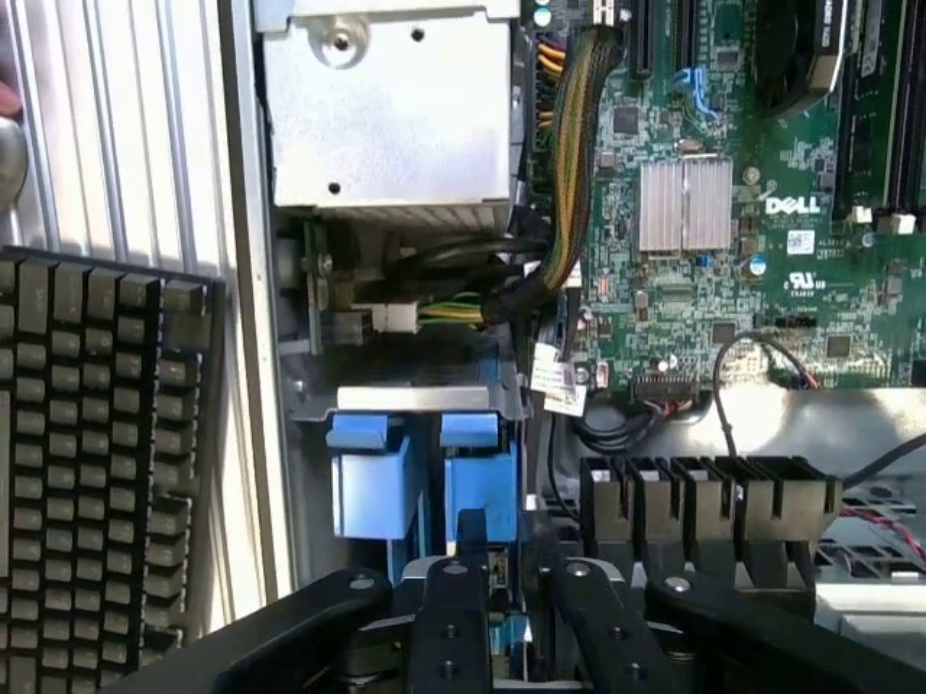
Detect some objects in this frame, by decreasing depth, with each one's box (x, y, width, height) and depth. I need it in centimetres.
black keyboard: [0, 249, 224, 445], 30.6 cm
black cable bundle: [572, 405, 94, 50], 29.3 cm
green motherboard: [573, 0, 353, 390], 28.6 cm
silver heat sink: [635, 158, 99, 96], 27.7 cm
black cooling fan: [754, 0, 95, 117], 21.7 cm
blue drive bracket: [327, 415, 97, 126], 17.1 cm
blue drive bracket: [444, 444, 74, 100], 17.0 cm
silver heat sink: [256, 0, 263, 231], 14.5 cm
round metal object: [308, 16, 62, 53], 14.3 cm

